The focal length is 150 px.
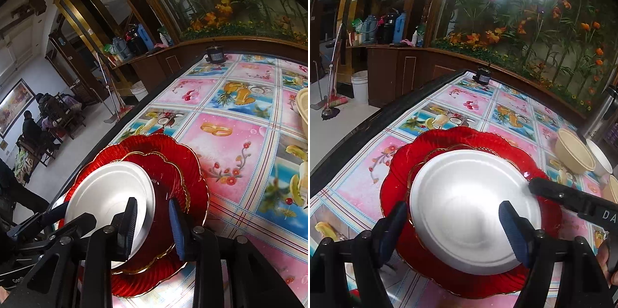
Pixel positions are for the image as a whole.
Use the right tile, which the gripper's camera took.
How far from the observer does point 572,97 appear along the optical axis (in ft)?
3.652

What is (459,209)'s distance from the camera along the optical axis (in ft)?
0.495

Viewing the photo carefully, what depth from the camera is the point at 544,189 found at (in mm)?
133

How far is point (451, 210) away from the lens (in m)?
0.147

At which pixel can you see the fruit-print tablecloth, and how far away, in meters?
(468, 101), 0.387 meters

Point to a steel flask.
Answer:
(607, 106)

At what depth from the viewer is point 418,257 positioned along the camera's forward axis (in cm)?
8.6

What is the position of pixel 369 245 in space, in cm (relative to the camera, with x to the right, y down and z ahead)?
(-4.8, 4.7, 5.7)

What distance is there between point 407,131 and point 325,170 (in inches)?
5.89

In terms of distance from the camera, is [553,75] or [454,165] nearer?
[454,165]

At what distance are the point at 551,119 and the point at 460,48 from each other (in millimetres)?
1048

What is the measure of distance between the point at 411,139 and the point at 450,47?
4.217 feet

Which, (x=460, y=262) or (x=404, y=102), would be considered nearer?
(x=460, y=262)

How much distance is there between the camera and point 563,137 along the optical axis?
363 millimetres

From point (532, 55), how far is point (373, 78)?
1570 mm

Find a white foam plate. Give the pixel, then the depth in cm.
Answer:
(468, 208), 15.5 cm

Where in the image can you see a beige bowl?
(575, 154)

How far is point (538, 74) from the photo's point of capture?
1.114 metres

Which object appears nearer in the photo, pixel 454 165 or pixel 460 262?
pixel 460 262

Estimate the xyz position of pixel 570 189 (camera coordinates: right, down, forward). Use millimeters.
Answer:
(100, 31, 112)

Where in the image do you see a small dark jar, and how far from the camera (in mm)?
(483,77), 523 mm

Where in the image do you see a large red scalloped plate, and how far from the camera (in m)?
(478, 141), 0.217 m

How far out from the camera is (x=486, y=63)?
3.667ft
